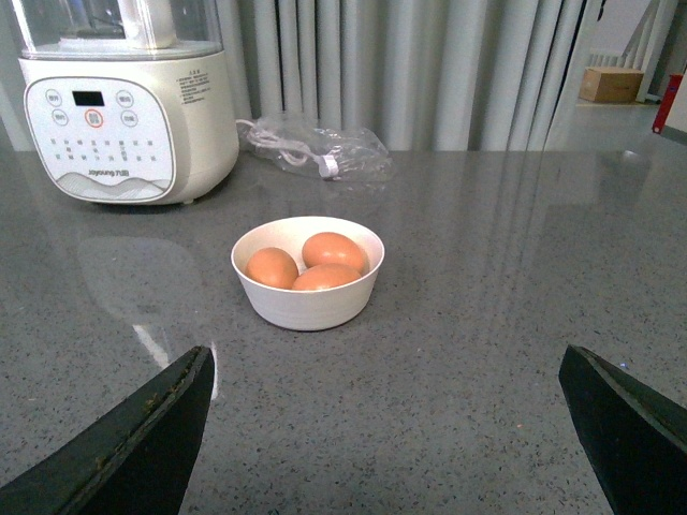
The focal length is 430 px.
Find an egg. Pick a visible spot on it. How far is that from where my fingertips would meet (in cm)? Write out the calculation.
Where the fingertips would meet: pixel (378, 358), depth ≈ 10.0 cm
Egg: pixel (325, 247), depth ≈ 35.3 cm
Forward = object depth - fingertip depth = 35.3 - 10.0 = 25.3 cm
Right of the fingertips ≈ -2.3 cm
Down from the fingertips ≈ -3.5 cm
Total distance = √(forward² + right² + down²) = √(25.3² + (-2.3)² + (-3.5)²) = 25.6 cm
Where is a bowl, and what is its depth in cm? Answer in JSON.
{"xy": [318, 310], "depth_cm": 29.8}
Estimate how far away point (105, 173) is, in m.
0.460
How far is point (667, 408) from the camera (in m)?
0.077
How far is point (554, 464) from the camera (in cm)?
22.8
